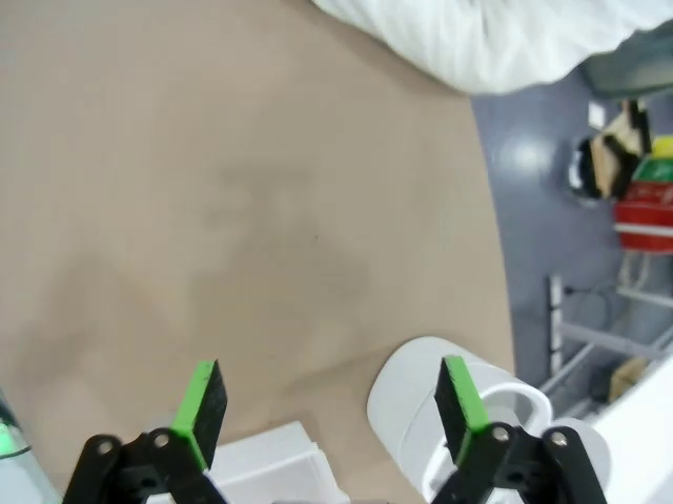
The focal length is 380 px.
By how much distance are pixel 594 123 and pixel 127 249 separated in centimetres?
215.8

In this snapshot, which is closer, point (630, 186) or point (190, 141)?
point (190, 141)

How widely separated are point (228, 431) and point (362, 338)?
0.170m

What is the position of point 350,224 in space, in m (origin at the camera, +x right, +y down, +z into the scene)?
(0.014, -0.035, 0.363)

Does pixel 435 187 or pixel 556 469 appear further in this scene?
pixel 435 187

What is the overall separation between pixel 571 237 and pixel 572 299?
320mm

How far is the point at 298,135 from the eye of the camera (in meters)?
0.337

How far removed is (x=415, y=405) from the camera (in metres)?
0.308

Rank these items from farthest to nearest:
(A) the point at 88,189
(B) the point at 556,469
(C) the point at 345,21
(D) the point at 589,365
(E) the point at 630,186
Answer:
(D) the point at 589,365
(E) the point at 630,186
(C) the point at 345,21
(A) the point at 88,189
(B) the point at 556,469

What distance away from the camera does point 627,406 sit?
22.41 inches

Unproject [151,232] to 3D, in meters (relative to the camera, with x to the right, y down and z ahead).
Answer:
(-0.165, -0.026, 0.315)

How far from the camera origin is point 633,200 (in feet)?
5.168

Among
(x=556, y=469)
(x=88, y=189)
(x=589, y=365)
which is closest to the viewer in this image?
(x=556, y=469)

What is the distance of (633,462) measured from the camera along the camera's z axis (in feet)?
2.074

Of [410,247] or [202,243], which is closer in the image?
[202,243]

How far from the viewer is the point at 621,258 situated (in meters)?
1.787

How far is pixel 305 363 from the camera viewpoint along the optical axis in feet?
1.211

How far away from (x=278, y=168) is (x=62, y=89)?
231 mm

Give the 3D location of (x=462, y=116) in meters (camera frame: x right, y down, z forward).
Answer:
(0.137, -0.158, 0.380)

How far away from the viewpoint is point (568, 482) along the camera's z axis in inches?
2.61

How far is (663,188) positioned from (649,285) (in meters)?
0.772

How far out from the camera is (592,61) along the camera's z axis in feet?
4.816

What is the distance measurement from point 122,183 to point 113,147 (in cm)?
3.5
